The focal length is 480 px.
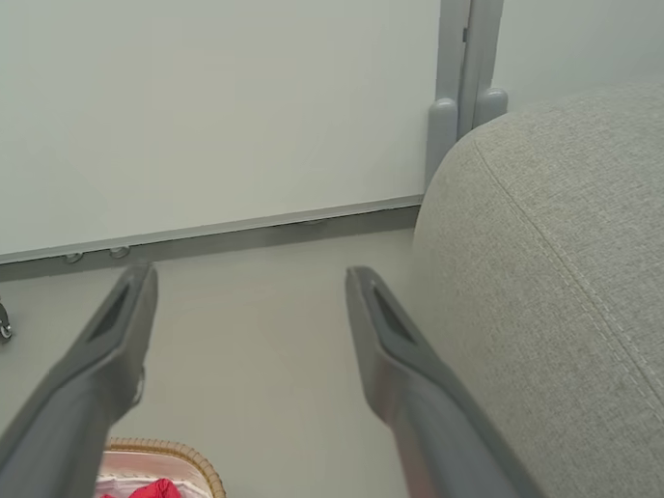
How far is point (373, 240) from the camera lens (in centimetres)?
83.2

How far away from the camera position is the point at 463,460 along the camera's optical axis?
7.0cm

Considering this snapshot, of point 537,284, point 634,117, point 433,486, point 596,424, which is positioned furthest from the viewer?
point 634,117

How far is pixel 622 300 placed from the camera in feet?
0.92

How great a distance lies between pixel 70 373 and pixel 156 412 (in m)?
0.59

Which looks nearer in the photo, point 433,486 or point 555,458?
point 433,486

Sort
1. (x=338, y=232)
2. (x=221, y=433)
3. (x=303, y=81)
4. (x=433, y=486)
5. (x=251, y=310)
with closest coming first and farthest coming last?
(x=433, y=486) → (x=221, y=433) → (x=303, y=81) → (x=251, y=310) → (x=338, y=232)

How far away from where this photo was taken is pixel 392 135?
0.72 m

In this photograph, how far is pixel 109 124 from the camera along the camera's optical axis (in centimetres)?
63.5

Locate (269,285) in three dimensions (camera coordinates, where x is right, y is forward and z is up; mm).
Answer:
(-101, 767, -59)

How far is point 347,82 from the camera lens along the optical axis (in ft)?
2.16

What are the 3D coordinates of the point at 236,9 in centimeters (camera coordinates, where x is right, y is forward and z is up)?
(-11.7, 57.3, 30.0)

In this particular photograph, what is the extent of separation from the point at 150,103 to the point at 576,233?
0.54 meters

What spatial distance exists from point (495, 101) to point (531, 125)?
0.32 m

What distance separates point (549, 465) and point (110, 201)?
669 millimetres

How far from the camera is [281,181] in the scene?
74.2cm

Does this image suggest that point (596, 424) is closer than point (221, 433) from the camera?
Yes

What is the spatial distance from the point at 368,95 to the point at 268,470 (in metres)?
0.50

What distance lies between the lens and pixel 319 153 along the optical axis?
0.72 meters

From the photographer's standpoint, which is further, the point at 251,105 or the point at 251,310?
the point at 251,310

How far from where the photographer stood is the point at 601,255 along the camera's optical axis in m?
0.30

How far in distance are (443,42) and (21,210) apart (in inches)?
27.02

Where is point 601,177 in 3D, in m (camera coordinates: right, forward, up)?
(0.170, 0.341, 0.047)
